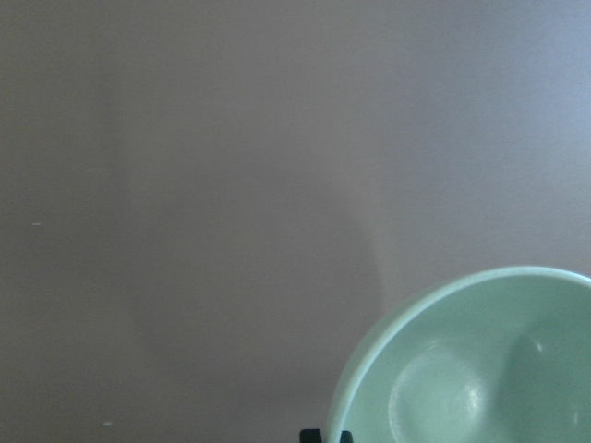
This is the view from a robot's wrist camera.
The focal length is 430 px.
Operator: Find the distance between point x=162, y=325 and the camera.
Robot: about 22.7 cm
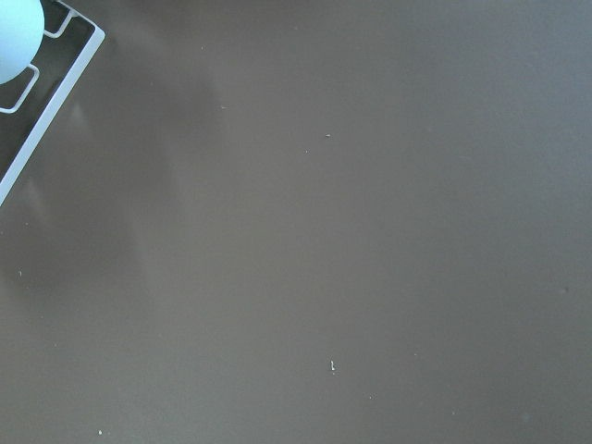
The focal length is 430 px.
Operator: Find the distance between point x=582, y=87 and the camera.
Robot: about 34.9 cm
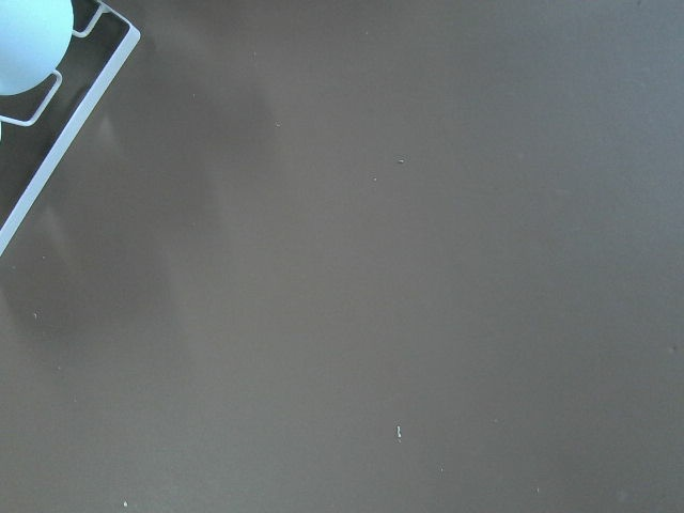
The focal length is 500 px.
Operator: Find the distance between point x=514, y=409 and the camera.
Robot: about 35.3 cm
